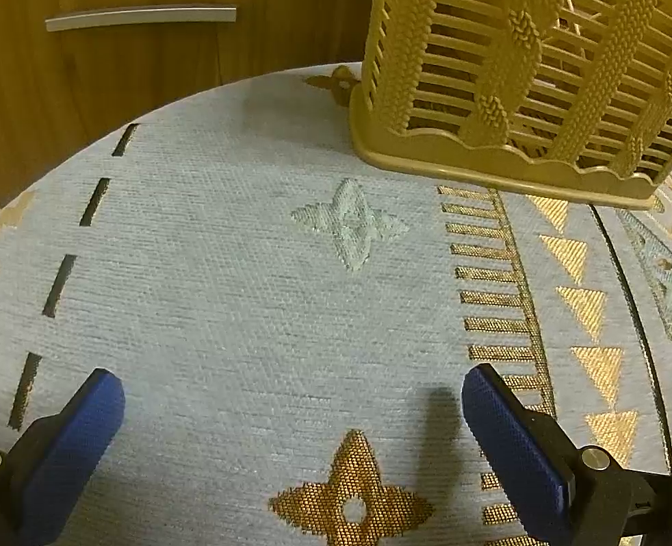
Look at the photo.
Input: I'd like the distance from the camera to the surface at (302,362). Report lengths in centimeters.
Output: 12.6 centimeters.
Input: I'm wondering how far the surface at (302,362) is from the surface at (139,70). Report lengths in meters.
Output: 0.256 meters.
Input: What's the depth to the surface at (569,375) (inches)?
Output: 5.3 inches.
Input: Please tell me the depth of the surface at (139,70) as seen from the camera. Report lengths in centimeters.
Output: 25.9 centimeters.
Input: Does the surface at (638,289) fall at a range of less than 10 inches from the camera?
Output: Yes.
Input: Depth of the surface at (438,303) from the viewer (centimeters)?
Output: 14.5 centimeters.
